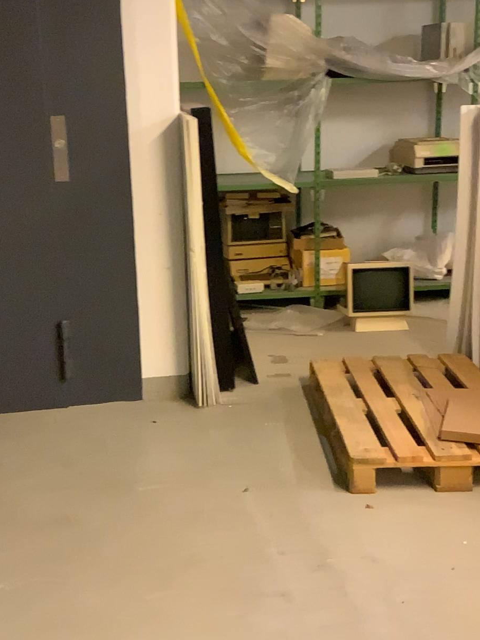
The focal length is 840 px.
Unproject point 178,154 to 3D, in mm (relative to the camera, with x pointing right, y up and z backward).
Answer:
(-289, 782, -3955)

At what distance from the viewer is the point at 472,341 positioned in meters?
4.41

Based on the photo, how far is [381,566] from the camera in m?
2.76

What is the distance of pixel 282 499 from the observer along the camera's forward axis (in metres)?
3.22

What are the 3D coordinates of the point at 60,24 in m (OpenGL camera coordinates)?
(-0.81, 1.33, -3.70)

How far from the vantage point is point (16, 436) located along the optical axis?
386 centimetres

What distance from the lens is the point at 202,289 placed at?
4.12 metres

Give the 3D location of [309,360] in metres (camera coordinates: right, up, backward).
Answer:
(0.36, -0.21, -4.44)

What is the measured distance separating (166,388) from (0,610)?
1.84 m

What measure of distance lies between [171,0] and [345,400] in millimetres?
1973

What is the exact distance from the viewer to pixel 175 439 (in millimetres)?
3792

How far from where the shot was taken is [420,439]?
11.0ft

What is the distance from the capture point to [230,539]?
2955 millimetres

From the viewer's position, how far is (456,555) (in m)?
2.81

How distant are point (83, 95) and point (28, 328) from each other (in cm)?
114

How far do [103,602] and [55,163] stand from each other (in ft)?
6.79

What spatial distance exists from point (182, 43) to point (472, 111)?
4.83 feet

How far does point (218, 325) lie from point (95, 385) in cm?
68
